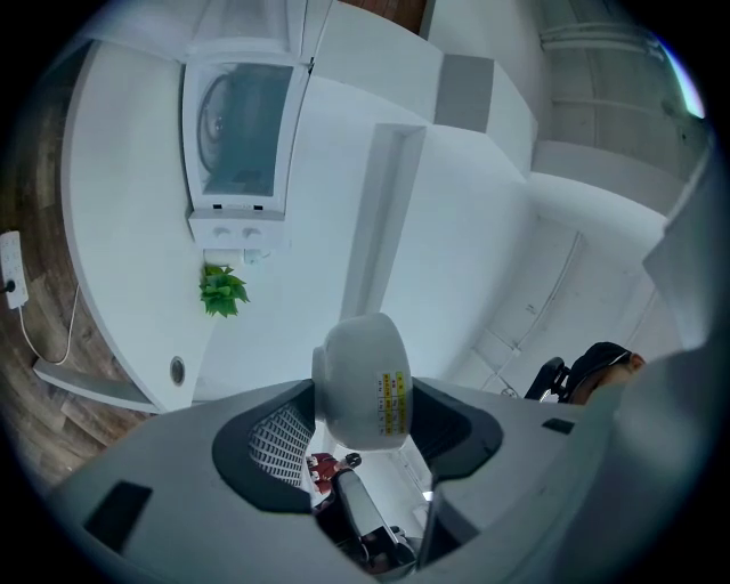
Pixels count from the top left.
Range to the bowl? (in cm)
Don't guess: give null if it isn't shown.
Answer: 9 cm.
